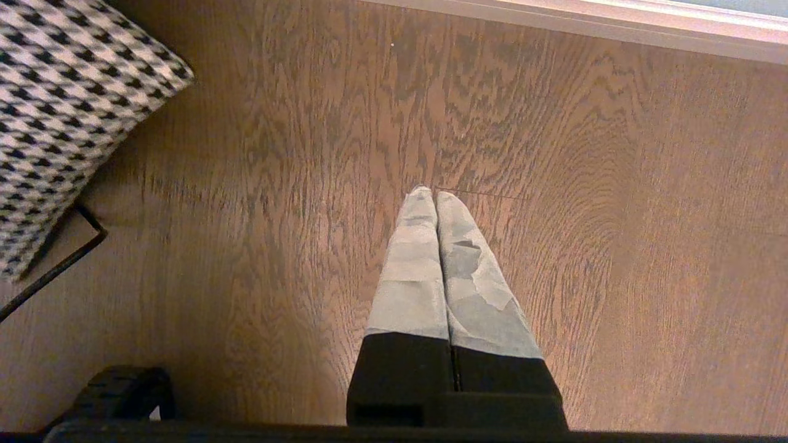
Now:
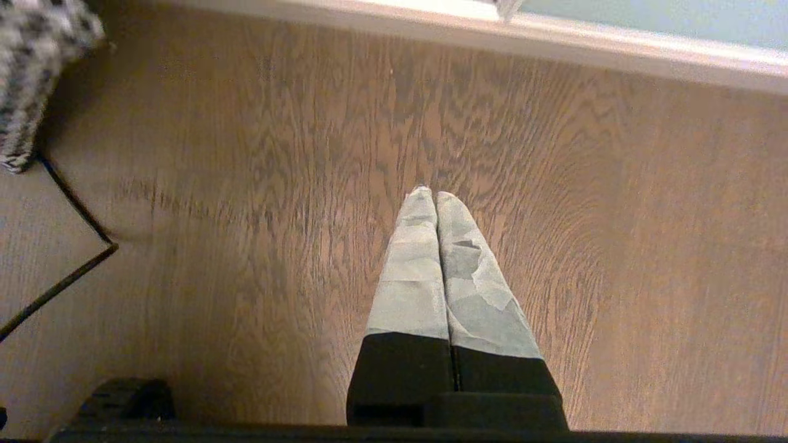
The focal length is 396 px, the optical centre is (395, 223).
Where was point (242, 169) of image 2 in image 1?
[235, 151]
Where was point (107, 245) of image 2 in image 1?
[97, 231]
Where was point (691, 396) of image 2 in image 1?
[697, 383]
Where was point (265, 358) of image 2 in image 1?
[264, 345]
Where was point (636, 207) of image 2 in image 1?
[650, 191]
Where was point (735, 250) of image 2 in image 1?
[751, 236]
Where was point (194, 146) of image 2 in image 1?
[184, 127]
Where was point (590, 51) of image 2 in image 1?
[607, 22]
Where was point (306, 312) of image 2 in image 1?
[305, 299]
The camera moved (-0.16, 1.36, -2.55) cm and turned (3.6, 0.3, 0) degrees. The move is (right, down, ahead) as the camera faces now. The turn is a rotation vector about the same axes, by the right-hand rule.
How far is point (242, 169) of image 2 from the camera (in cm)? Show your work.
Match in image 1: (235, 151)
Lens distortion: small
Without the rotation = (235, 151) rotated by (-3.6, -0.3, 0) degrees = (234, 176)
Shift in x = 234 − 242 = -8 px, too small to triangulate
Depth by eye ≈ 58.0 cm
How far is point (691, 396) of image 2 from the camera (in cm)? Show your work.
Match in image 1: (697, 383)
Lens distortion: small
Without the rotation = (697, 383) rotated by (-3.6, -0.3, 0) degrees = (702, 412)
Shift in y = 412 − 396 = 16 px
Pixels from centre = 412 − 223 = 189 px
Depth = (focal length × move down − pixels from centre × move ahead) / shift = (396 × 1.36 − 189 × (-2.55)) / 16 = (538.56 − (-481.95)) / 16 = 1020.51 / 16 = 63.8 cm
